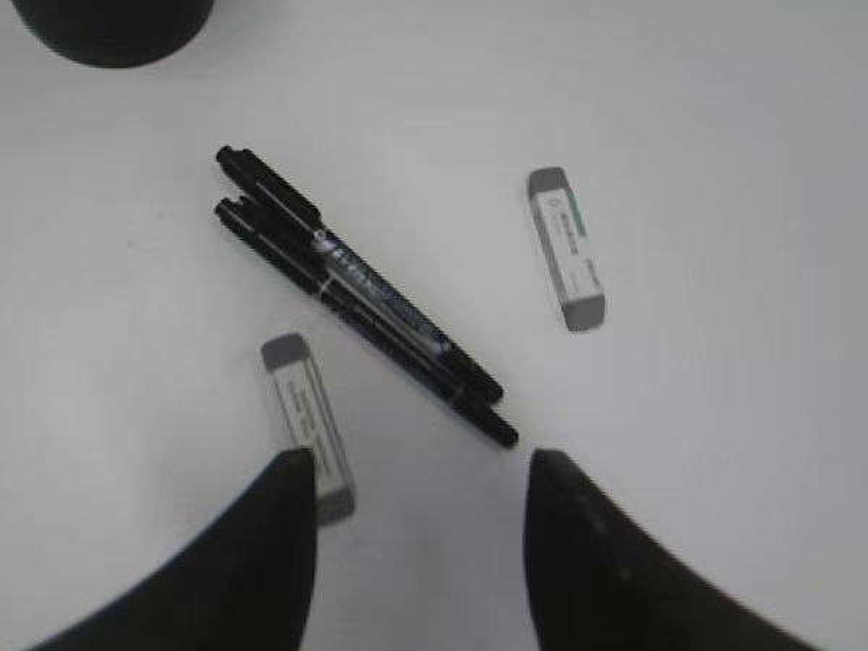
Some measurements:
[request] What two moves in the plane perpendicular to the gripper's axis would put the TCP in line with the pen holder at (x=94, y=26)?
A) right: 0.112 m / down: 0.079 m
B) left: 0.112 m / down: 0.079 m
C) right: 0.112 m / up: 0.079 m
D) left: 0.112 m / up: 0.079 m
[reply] D
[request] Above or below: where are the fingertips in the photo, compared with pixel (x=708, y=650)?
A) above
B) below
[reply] A
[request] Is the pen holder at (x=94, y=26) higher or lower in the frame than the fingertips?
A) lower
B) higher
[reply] B
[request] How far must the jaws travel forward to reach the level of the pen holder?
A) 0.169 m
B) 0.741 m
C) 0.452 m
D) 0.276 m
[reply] A
